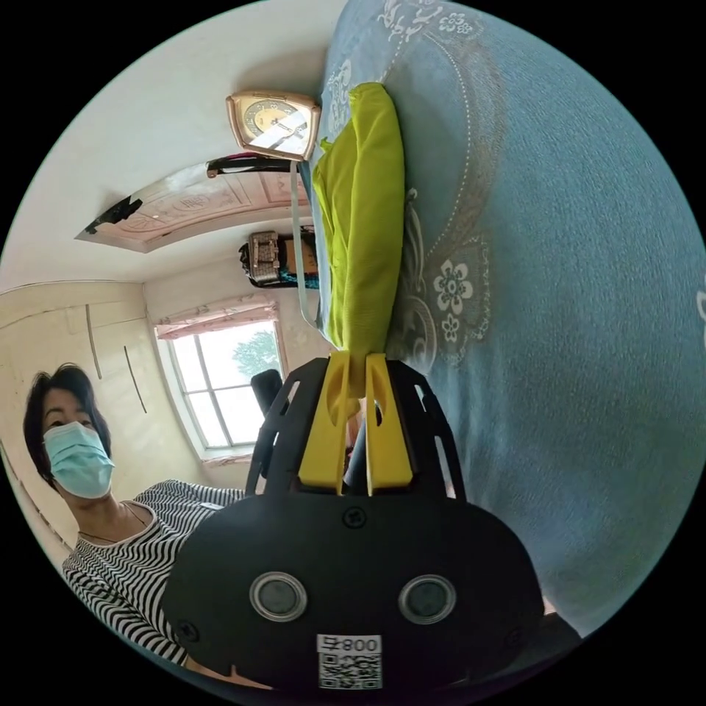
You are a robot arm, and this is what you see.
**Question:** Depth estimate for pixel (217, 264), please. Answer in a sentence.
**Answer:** The distance from the camera to pixel (217, 264) is 260.1 cm.

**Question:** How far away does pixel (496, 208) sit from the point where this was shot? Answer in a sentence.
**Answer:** In camera coordinates, pixel (496, 208) has a depth of 8.6 cm.

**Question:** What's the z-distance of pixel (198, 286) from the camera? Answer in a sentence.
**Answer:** Pixel (198, 286) is at a depth of 260.4 cm.

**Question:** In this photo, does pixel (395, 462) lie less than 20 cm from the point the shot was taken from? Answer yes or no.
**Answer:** Yes.

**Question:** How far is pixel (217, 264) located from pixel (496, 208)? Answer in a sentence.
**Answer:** The estimated distance from pixel (496, 208) to pixel (217, 264) is 364.5 cm.

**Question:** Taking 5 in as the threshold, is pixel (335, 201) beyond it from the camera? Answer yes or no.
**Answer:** Yes.

